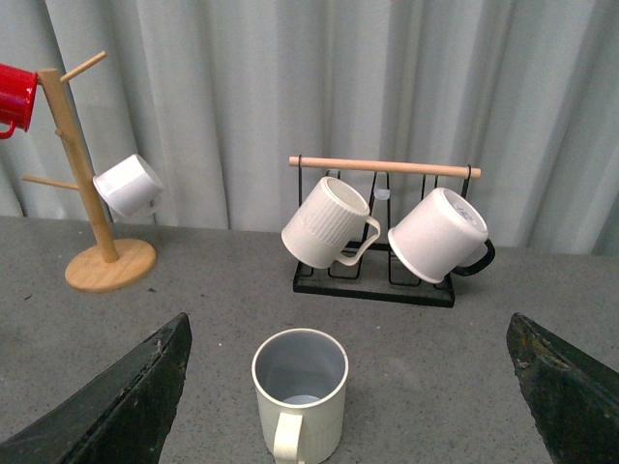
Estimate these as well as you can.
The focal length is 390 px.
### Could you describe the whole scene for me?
Several mugs are arranged on a gray surface in front of a pale curtain. Some hang on a wooden stand at the left or sit on a black rack at the back, while a white one stands upright near the front. Dark gripper fingers reach in from both sides.

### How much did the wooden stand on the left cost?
I can't tell from the photo.

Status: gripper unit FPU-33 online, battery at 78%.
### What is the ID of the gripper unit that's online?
It's FPU-33.

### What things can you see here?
I can see several mugs, a wooden mug stand, a black rack with a wooden bar, a gray surface, a pale curtain, and dark gripper fingers at the edges.

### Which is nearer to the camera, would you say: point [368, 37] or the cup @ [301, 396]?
The closer one is the cup @ [301, 396].

